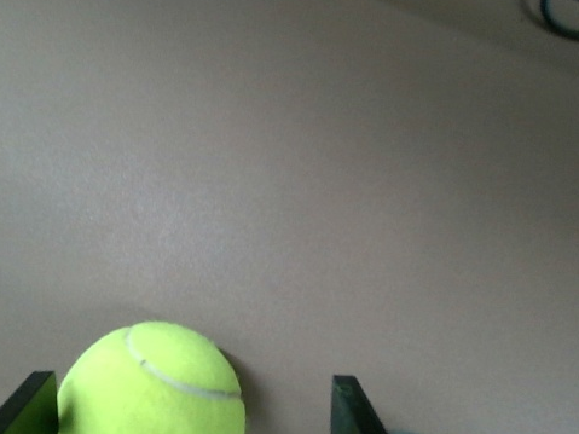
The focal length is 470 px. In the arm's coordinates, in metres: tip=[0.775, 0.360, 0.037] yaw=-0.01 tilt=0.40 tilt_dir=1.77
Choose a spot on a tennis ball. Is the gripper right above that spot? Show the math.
Tennis ball: pixel (151, 408)
Spot straight below the gripper: (198, 386)
Gap right in the image ~ -0.013 m
Gap up in the image ~ -0.005 m
Image right, in the arm's axes = (cos(yaw), sin(yaw)) = (cos(-0.01), sin(-0.01)) = (1.000, -0.010)
Image up, in the arm's axes = (-sin(yaw), cos(yaw)) = (0.010, 1.000)
Move = gap right * image right + gap up * image up = -0.013 * (1.000, -0.010) + (-0.005) * (0.010, 1.000) = (-0.013, -0.005) m
Goal = tip + move = (0.775, 0.360) + (-0.013, -0.005) = (0.762, 0.355) m
Length of the move = sqrt((-0.013)**2 + (-0.005)**2) = 0.014 m
Lined up (within 0.02 m)? 0.014 < 0.02, so yes
